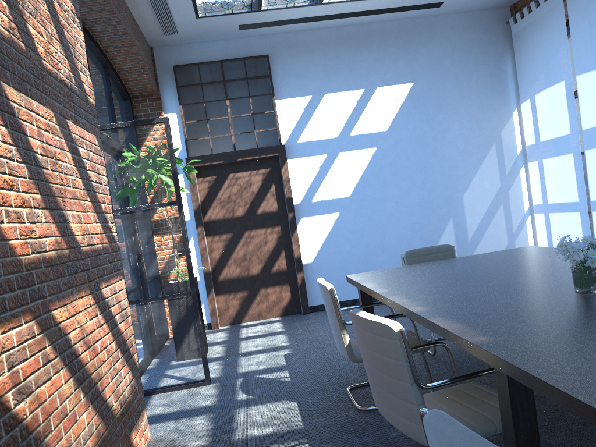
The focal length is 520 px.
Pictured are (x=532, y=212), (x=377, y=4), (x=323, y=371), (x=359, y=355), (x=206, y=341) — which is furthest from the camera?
(x=532, y=212)

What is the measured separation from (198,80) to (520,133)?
188 inches

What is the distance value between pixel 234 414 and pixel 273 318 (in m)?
3.58

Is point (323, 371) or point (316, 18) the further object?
point (316, 18)

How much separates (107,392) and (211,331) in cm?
432

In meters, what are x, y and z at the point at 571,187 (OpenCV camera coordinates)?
(3.55, -0.74, 6.68)

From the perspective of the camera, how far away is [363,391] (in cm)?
398

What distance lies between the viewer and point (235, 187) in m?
7.36

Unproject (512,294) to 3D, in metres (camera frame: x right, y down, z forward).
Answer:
(1.18, 0.28, 2.84)

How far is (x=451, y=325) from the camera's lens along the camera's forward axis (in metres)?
2.38

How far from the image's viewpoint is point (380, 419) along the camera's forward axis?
341cm

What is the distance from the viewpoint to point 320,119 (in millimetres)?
7381

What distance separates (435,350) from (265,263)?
135 inches

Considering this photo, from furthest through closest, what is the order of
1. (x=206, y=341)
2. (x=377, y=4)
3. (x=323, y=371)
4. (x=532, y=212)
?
(x=532, y=212) → (x=377, y=4) → (x=206, y=341) → (x=323, y=371)

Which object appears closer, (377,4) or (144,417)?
(144,417)

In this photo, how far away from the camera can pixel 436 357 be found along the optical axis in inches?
179

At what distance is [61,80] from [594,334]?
2.93 metres

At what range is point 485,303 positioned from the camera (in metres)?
2.72

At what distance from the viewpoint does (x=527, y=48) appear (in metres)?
7.20

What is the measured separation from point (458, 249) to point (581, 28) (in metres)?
3.21

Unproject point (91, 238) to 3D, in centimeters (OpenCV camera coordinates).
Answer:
(-121, -3, 301)

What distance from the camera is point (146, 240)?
15.3ft

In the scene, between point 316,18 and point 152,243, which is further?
point 316,18
